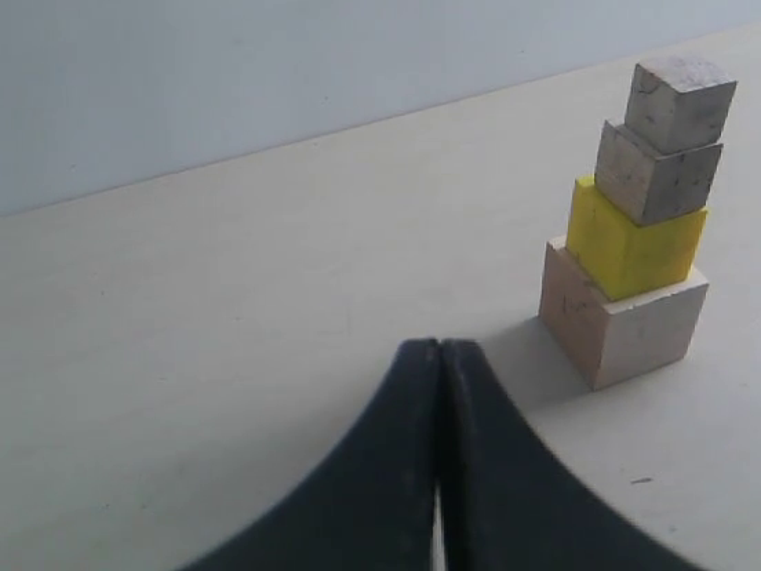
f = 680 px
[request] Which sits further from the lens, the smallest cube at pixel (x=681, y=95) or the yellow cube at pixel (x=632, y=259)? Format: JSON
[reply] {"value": "yellow cube"}
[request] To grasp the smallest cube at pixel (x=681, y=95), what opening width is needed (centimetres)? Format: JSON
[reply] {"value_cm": 5.2}
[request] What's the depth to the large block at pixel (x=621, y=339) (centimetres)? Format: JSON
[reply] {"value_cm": 45.6}
